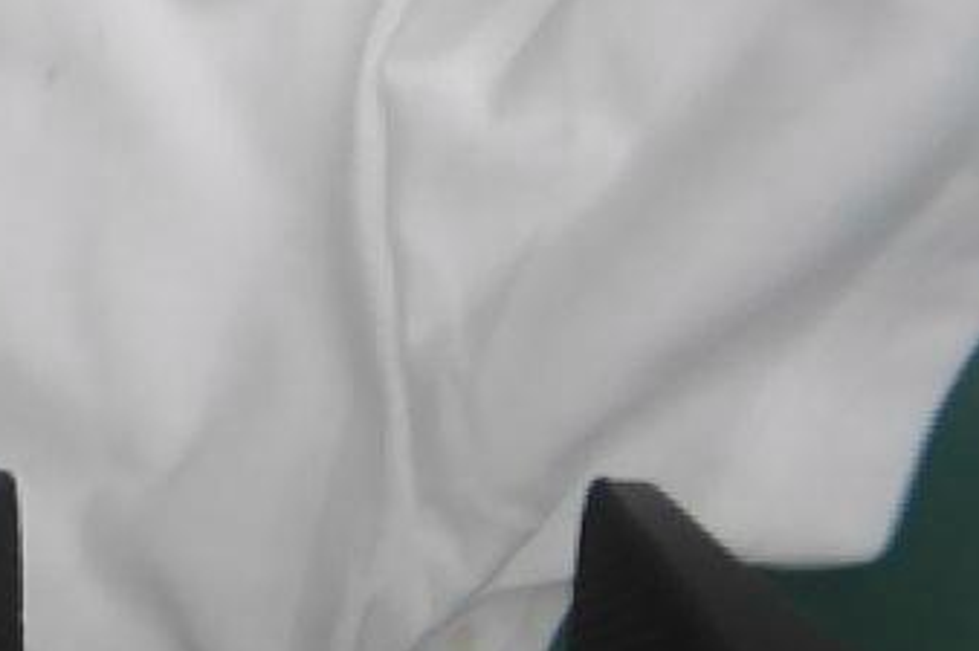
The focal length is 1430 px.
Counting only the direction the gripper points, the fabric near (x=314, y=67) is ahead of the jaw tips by 118 millimetres.
